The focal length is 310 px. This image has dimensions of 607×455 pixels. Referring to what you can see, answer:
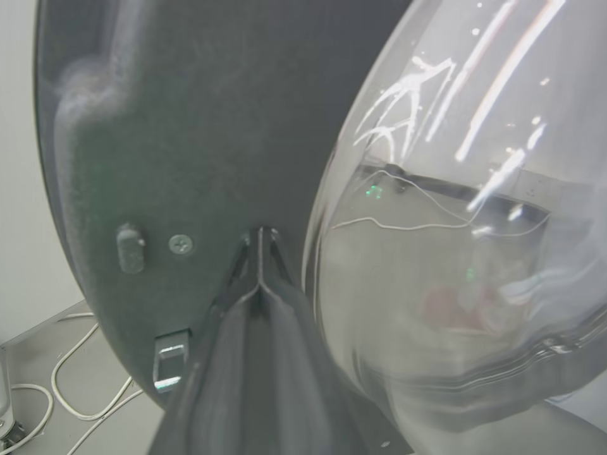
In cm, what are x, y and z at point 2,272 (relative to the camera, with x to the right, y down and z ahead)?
(-68.1, 10.5, 61.6)

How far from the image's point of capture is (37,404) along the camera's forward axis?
23.86 inches

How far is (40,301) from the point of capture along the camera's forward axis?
702 millimetres

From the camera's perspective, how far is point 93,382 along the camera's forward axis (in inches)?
25.56

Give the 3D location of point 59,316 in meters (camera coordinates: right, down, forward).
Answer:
(-0.646, 0.240, 0.750)

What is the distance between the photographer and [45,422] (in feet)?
1.879

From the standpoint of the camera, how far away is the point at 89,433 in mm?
554

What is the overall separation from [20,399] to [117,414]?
26.4 cm

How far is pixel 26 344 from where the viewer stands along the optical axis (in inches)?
29.27

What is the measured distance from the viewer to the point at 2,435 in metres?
0.514

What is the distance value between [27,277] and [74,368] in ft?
0.810

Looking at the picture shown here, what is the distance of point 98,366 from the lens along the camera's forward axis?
684mm
